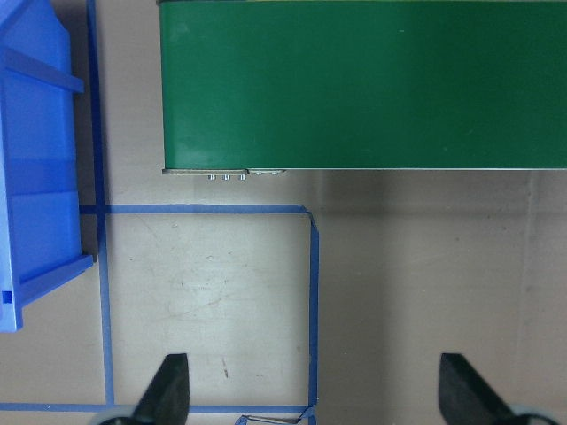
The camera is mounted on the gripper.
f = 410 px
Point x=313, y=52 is 69 mm above the table.
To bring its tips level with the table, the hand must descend 304 mm.
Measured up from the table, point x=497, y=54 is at 69 mm.
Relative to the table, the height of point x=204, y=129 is 69 mm.
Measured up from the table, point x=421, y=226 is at 0 mm.
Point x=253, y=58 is 69 mm above the table.
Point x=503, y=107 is 70 mm above the table.
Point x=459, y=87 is 70 mm above the table.
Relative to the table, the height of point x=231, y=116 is 69 mm.
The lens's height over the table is 457 mm.
